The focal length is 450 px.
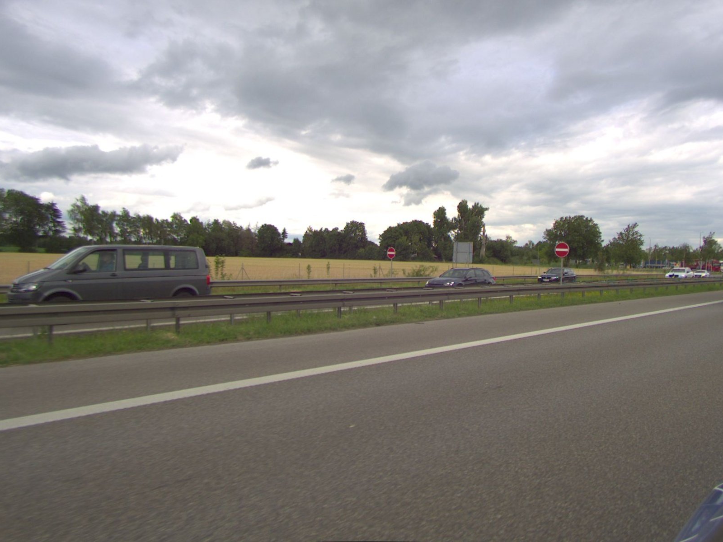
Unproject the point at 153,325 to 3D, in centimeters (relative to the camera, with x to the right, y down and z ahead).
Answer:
(-478, 120, 1045)

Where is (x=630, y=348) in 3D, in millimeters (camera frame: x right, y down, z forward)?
(4911, 1359, 8110)

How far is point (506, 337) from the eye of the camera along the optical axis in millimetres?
9243

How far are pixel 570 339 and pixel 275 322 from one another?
245 inches

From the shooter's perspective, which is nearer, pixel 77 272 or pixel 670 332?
pixel 670 332

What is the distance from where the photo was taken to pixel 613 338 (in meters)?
9.29

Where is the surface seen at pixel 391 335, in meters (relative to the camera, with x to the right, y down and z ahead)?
(0.62, 1.28, 9.24)

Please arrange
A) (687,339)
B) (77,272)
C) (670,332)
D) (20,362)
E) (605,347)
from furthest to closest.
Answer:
(77,272) > (670,332) > (687,339) > (605,347) > (20,362)

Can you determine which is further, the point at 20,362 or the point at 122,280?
the point at 122,280

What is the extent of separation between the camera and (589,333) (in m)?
9.94

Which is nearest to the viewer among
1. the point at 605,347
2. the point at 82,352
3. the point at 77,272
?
the point at 82,352

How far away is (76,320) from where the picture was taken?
7.44 metres

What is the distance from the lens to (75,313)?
7485mm

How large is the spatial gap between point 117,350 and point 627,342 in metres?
9.35

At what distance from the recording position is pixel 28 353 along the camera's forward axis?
269 inches

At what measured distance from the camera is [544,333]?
978 centimetres

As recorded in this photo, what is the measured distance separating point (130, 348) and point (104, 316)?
72 centimetres

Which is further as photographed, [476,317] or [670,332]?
[476,317]

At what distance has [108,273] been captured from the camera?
11.7m

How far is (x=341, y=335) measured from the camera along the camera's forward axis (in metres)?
9.32

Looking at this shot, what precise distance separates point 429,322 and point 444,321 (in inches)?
16.0

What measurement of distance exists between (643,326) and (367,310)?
7440 mm

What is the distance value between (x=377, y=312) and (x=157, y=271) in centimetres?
620
